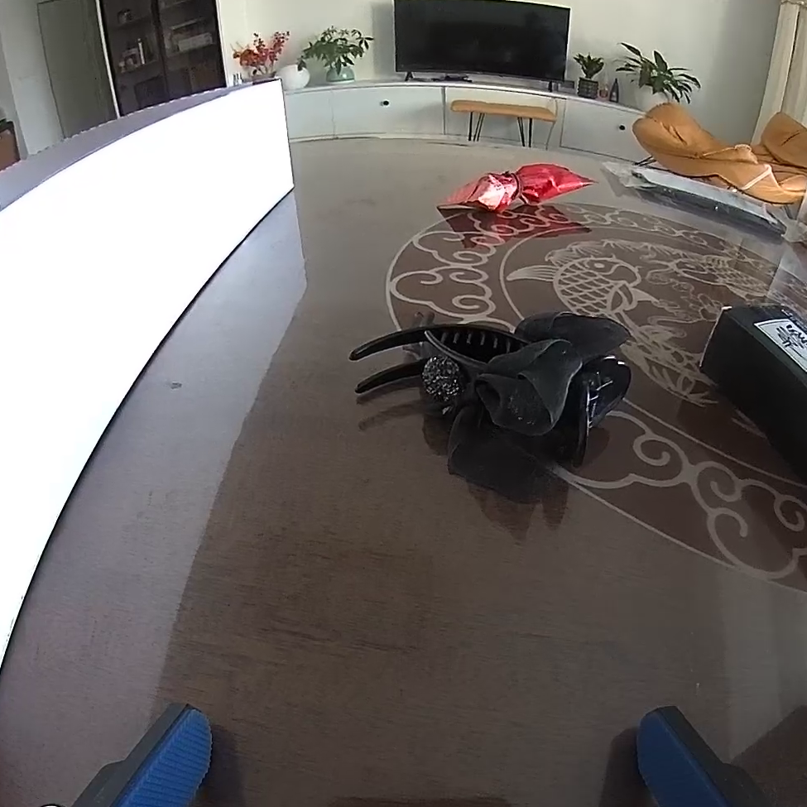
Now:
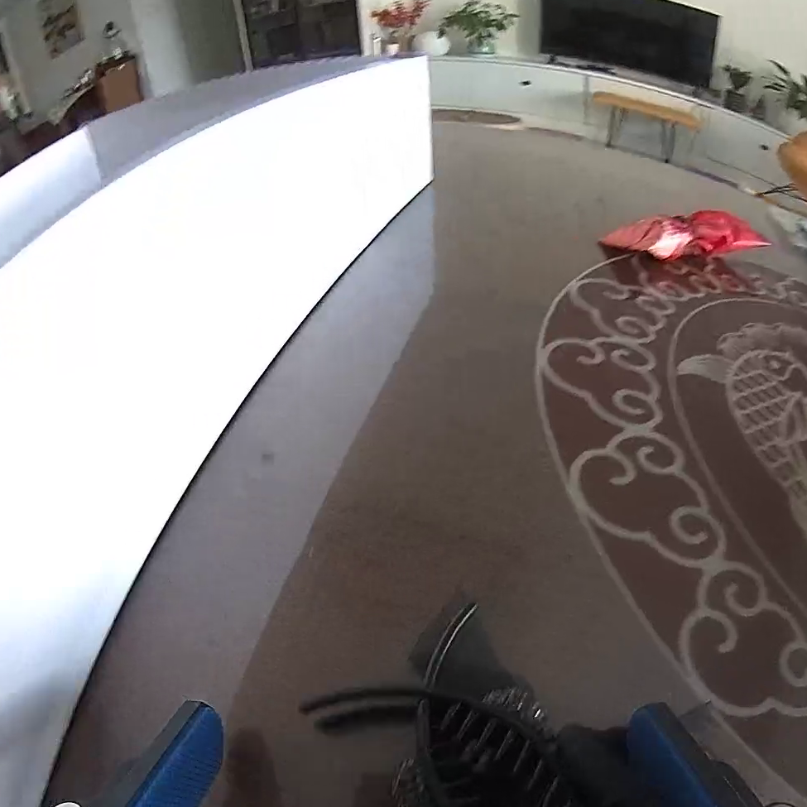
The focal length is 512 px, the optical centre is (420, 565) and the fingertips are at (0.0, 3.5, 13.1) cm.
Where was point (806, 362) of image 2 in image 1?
[632, 261]
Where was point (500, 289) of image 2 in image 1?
[357, 254]
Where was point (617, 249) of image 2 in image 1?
[455, 209]
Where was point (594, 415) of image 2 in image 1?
[436, 313]
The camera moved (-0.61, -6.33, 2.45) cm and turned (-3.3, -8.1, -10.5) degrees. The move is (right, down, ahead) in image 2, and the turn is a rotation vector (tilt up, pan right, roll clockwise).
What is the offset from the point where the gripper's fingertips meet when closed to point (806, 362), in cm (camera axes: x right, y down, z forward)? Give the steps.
In image 1: (632, 261)
Lens distortion: too large to triangulate
Depth ~ 19.4 cm
Right of the camera ~ 20.2 cm
Down from the camera ~ -10.6 cm
From the fingertips = (right, down, depth) - fingertips = (20.2, -10.6, 19.4) - (0.0, 3.5, 13.1) = (20.2, -14.1, 6.3) cm
Would closing now pinch that exact spot? no
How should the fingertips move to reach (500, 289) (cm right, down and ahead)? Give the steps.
In image 1: (357, 254)
Lens distortion: too large to triangulate
Depth ~ 21.4 cm
Right of the camera ~ 3.8 cm
Down from the camera ~ -13.0 cm
From the fingertips = (right, down, depth) - fingertips = (3.8, -13.0, 21.4) - (0.0, 3.5, 13.1) = (3.8, -16.5, 8.3) cm
Would closing now pinch that exact spot? no
